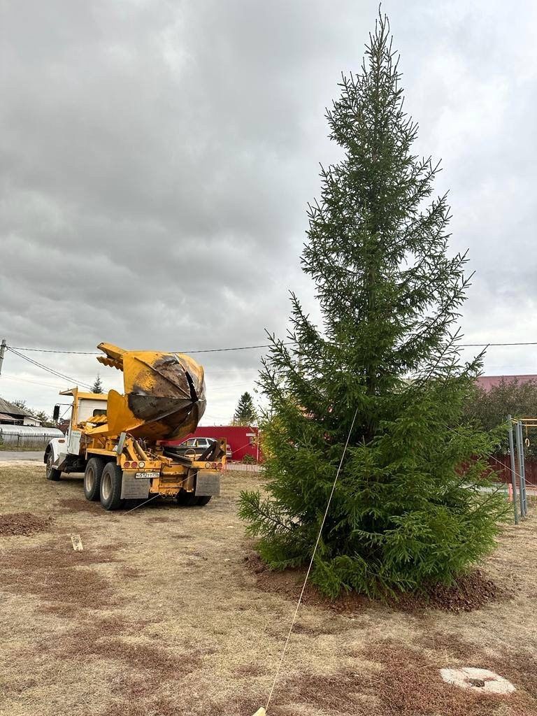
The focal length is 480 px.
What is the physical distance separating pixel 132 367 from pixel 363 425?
22.0 feet

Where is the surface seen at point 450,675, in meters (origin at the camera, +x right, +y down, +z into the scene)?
(1.37, 2.39, 3.62)

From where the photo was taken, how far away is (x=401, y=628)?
15.0 ft

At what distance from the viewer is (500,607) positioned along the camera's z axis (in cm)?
533

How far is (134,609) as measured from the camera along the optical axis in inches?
188

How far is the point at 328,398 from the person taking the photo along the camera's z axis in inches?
226

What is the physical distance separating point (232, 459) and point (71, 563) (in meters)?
23.6

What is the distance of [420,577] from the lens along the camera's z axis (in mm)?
5191

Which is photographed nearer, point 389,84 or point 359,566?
point 359,566

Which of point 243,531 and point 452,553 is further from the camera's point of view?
point 243,531

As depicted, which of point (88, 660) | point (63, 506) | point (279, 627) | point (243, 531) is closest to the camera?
point (88, 660)

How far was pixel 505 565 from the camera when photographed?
7277mm

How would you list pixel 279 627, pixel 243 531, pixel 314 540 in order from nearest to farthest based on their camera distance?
1. pixel 279 627
2. pixel 314 540
3. pixel 243 531

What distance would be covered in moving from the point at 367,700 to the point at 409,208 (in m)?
5.23

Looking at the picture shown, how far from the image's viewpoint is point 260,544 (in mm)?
6023

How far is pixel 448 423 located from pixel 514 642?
2.35 metres

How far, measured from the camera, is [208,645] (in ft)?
13.1

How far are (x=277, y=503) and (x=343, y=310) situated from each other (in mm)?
2529

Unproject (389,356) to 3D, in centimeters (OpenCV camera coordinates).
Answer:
(143, -2, 571)

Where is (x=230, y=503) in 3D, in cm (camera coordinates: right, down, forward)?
(-105, 402, 1324)

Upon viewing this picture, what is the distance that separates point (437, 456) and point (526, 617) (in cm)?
183

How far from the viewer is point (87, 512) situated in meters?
10.5

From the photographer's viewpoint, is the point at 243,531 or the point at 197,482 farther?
the point at 197,482
